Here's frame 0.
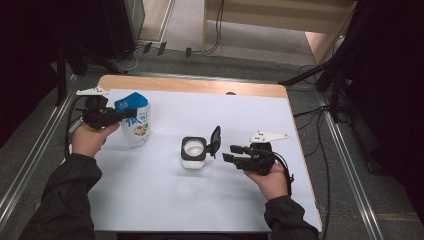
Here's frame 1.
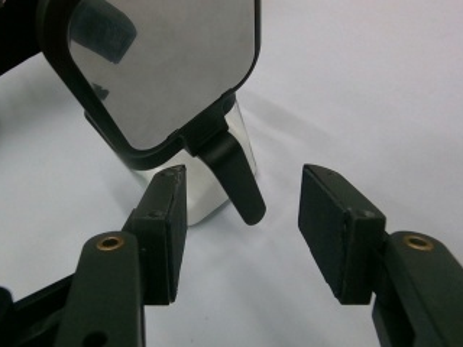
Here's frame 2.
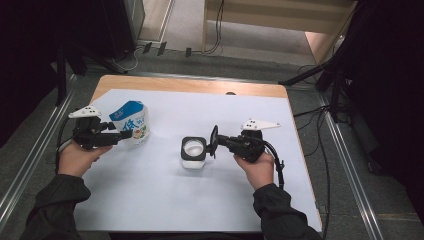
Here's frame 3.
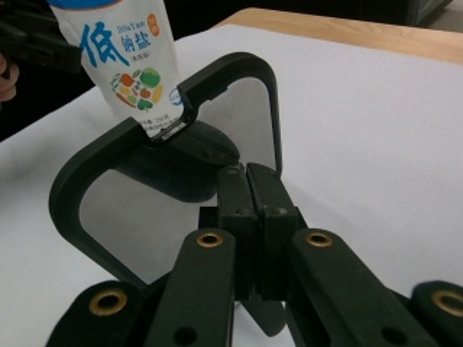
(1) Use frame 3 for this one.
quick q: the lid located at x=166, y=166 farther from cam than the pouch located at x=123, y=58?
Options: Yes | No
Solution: No
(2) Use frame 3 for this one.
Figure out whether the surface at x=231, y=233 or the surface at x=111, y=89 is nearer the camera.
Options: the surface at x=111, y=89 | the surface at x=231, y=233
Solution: the surface at x=231, y=233
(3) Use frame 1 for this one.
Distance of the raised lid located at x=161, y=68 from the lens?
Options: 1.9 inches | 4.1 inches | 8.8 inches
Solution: 4.1 inches
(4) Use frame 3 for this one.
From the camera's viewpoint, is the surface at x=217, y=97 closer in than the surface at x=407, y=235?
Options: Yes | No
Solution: Yes
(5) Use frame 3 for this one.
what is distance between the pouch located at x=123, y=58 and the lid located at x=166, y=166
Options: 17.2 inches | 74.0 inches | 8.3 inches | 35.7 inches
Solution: 8.3 inches
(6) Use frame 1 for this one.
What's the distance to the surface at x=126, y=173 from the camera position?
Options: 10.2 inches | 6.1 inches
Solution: 10.2 inches
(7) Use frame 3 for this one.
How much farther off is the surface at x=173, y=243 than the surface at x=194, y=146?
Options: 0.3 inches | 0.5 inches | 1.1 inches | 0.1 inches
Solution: 1.1 inches
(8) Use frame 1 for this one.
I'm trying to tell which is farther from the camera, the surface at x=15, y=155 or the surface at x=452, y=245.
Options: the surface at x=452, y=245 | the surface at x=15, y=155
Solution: the surface at x=15, y=155
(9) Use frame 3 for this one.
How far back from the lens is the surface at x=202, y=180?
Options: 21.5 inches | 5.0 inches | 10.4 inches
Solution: 5.0 inches
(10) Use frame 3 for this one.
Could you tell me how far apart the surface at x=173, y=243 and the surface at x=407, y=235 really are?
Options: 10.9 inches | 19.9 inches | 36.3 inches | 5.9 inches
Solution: 5.9 inches
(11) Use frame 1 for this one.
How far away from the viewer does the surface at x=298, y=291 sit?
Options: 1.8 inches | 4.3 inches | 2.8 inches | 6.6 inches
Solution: 6.6 inches
